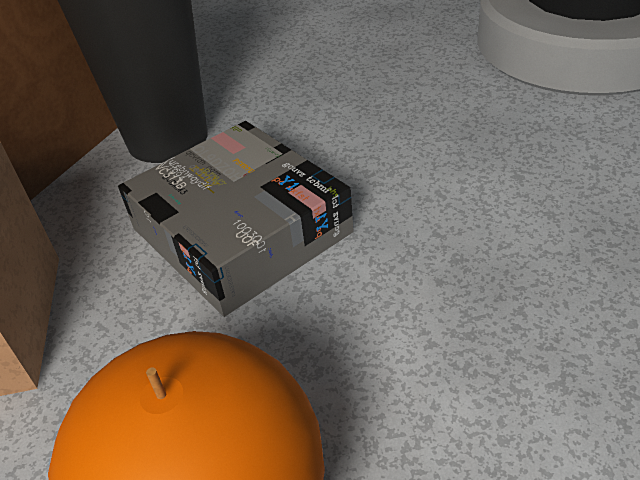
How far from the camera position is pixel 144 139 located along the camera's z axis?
0.357 metres

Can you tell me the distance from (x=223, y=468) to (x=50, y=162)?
25.7 cm

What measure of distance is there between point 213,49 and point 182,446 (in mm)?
364

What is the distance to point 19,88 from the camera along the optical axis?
1.082ft

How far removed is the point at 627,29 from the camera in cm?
36.6

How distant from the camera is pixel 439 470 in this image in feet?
0.728

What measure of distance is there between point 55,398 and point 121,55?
0.164 meters

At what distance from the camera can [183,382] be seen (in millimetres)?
170

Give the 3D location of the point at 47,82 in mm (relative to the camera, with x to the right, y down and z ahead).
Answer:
(-144, -83, 345)

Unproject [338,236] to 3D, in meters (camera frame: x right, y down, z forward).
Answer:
(0.009, -0.002, 0.306)

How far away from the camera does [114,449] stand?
6.30 inches

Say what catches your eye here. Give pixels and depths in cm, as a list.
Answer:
- box (238, 213): 28.5 cm

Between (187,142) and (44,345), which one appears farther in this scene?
(187,142)

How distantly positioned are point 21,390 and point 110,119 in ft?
0.620

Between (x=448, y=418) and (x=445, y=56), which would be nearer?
(x=448, y=418)

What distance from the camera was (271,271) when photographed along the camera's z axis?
0.937 ft

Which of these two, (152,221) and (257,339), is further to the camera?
(152,221)

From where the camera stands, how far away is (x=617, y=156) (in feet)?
1.113
